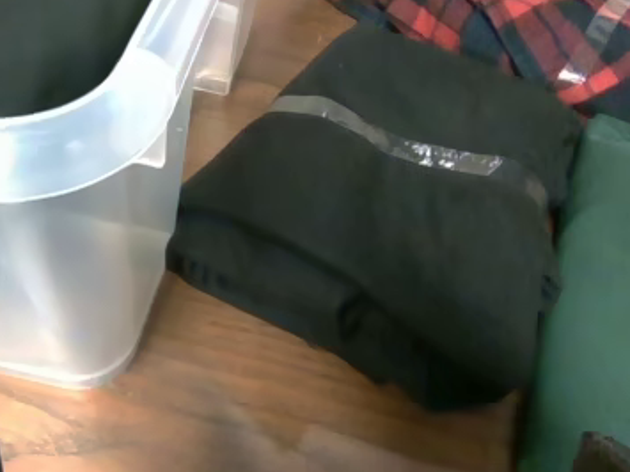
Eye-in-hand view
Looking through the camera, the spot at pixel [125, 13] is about 21.7 cm away.
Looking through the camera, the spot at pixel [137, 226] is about 15.9 cm away.
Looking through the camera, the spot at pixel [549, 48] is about 29.9 cm away.
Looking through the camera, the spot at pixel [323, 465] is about 19.4 cm away.
